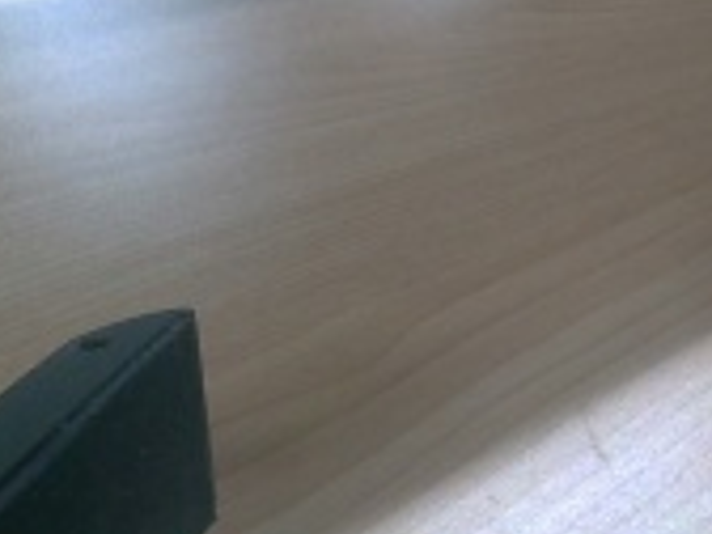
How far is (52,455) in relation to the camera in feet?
0.243

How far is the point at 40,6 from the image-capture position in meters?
0.299

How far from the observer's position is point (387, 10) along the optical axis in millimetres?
304

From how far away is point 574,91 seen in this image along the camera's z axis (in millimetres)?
275

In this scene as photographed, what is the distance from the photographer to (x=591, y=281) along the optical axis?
0.715ft

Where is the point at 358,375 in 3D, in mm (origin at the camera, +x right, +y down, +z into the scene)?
(1, 23, 198)

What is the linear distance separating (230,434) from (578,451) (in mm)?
70

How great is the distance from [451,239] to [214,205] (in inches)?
2.31

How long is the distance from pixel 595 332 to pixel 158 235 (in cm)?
10.5

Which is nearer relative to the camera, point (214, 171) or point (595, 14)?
point (214, 171)

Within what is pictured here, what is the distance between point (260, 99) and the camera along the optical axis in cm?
26.8

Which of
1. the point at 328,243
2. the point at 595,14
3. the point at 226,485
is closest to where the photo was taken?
the point at 226,485

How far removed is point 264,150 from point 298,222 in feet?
0.098

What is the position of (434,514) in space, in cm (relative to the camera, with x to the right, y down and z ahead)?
(1.5, 4.7, 17.4)

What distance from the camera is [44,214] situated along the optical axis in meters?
0.234

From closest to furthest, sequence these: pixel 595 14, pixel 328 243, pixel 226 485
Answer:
1. pixel 226 485
2. pixel 328 243
3. pixel 595 14

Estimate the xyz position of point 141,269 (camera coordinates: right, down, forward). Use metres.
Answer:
(-0.047, 0.001, 0.221)

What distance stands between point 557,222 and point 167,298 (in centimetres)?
9.6

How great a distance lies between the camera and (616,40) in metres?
0.297

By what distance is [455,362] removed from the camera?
0.201 meters

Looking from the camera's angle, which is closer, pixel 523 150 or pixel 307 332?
pixel 307 332

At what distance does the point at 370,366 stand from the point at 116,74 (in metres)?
0.126

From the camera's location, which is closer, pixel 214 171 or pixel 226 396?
pixel 226 396
